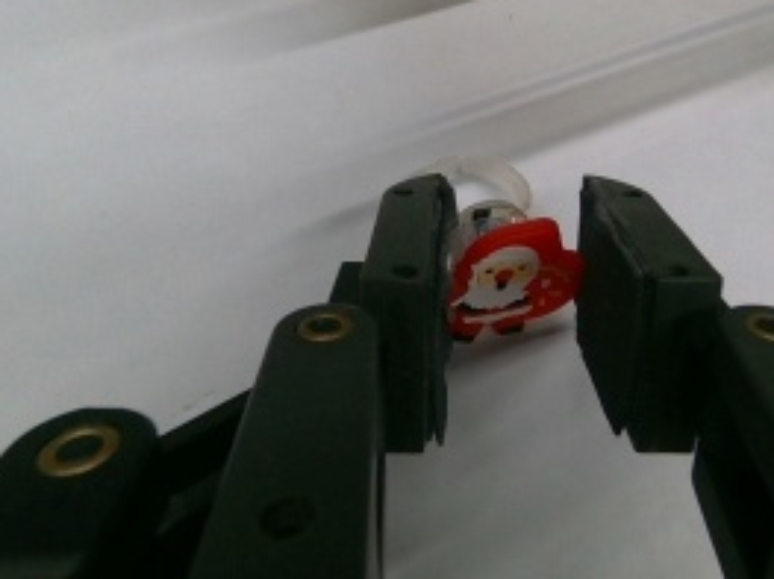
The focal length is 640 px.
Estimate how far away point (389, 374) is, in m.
0.08
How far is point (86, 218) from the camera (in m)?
0.11
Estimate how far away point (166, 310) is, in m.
0.10
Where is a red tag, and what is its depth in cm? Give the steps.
Location: (516, 271)
Endpoints: (499, 227), (523, 321)
Span in the image = √((523 − 499)² + (321 − 227)²) = 97 px
Actual span ≈ 1.4 cm
Depth = focal length × actual span / span in the image = 640 × 1.4 / 97 = 9.2 cm
